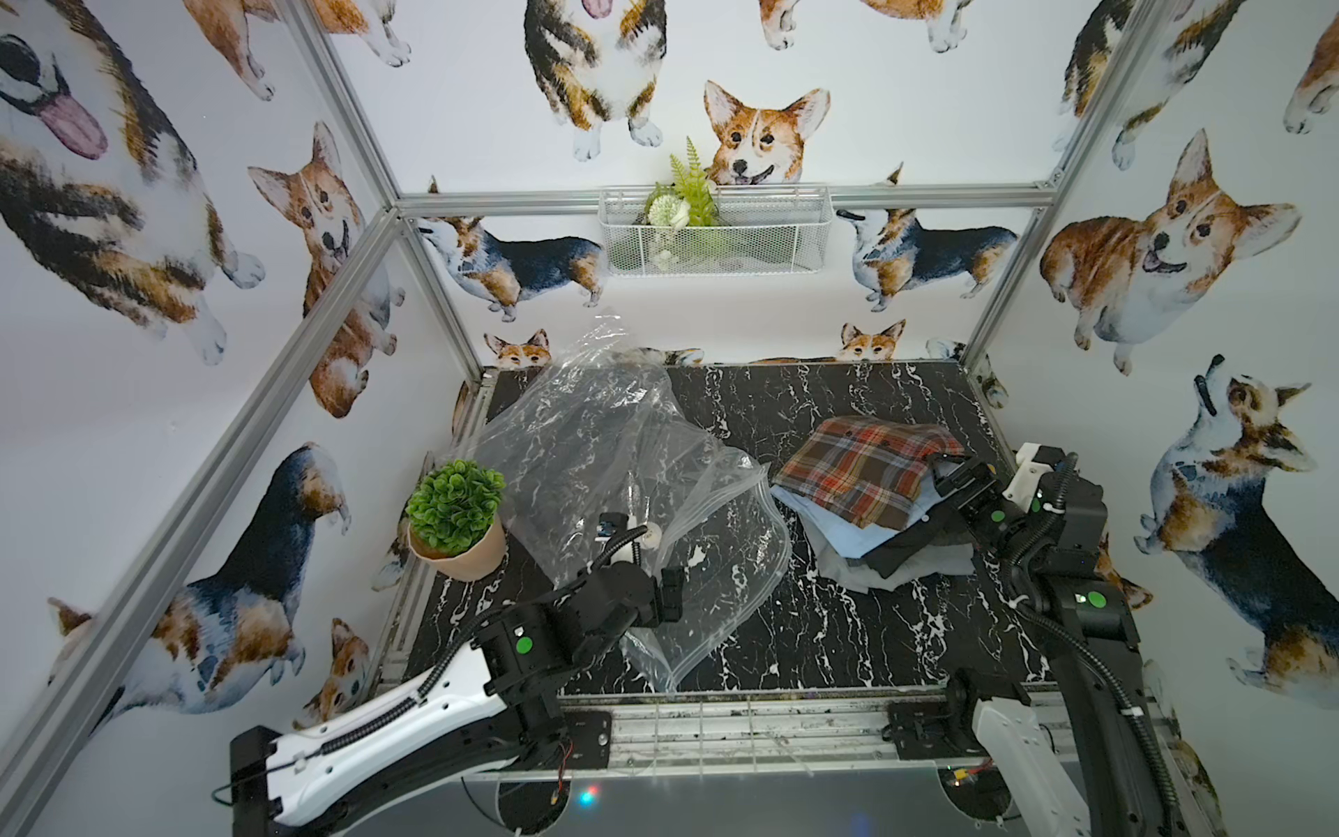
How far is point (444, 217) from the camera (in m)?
0.98
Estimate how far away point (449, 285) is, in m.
1.09
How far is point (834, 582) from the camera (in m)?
0.89
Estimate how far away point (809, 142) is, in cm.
89.3
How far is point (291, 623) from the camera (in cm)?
69.0
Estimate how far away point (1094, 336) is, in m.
0.91
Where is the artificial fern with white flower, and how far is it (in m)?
(689, 201), 0.832 m
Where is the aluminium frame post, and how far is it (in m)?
(1123, 50), 0.785 m
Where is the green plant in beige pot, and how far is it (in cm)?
(456, 528), 82.5 cm
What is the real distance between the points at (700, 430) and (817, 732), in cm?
58.7
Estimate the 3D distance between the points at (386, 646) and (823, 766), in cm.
73.2
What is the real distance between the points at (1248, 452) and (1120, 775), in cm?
47.5
